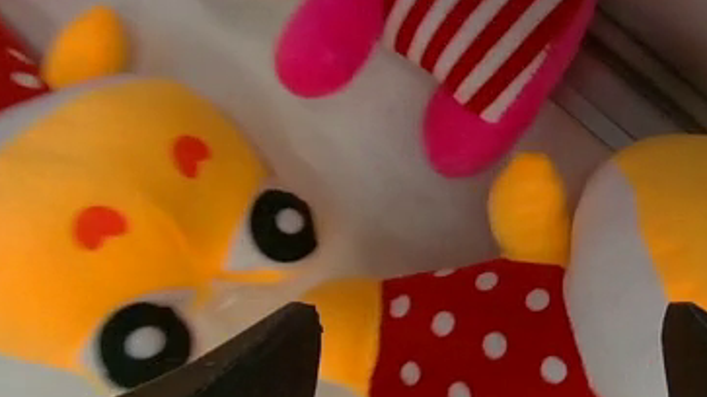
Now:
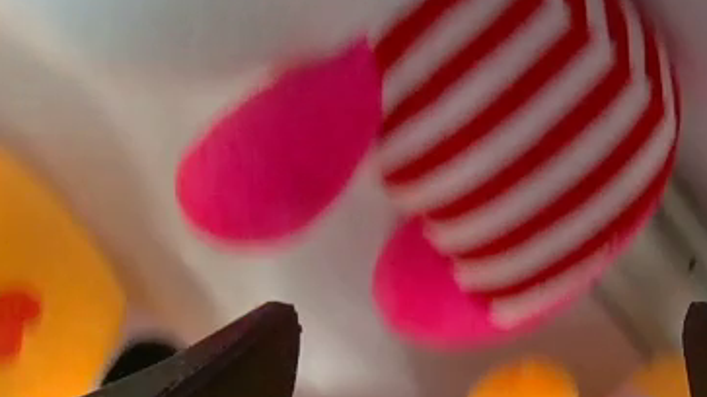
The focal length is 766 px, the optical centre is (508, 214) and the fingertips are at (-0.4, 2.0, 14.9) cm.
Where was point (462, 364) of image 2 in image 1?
[481, 171]
